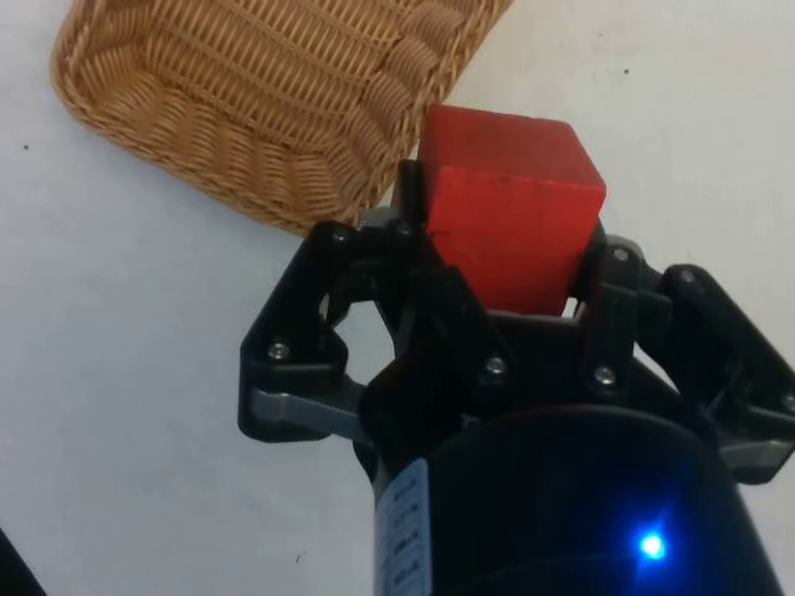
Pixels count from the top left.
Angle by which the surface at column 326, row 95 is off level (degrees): 4°
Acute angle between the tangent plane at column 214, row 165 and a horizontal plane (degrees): 75°
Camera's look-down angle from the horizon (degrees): 61°
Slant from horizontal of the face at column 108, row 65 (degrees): 68°
